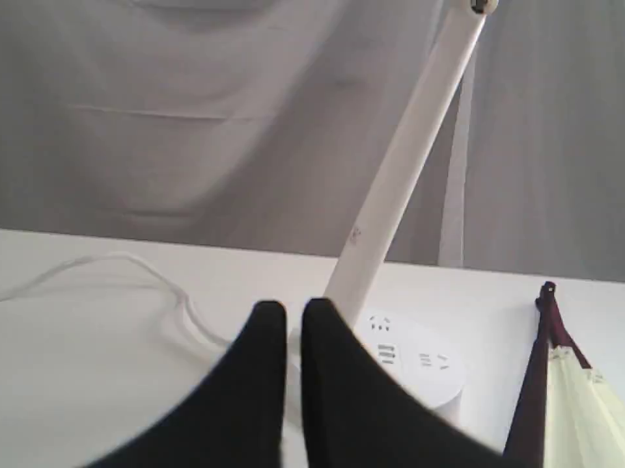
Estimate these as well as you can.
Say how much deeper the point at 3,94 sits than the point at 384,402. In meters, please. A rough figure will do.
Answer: 1.3
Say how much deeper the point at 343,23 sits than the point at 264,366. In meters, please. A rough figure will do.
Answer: 1.3
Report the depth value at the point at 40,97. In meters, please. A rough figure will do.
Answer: 1.4
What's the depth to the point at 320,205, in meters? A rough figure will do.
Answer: 1.5
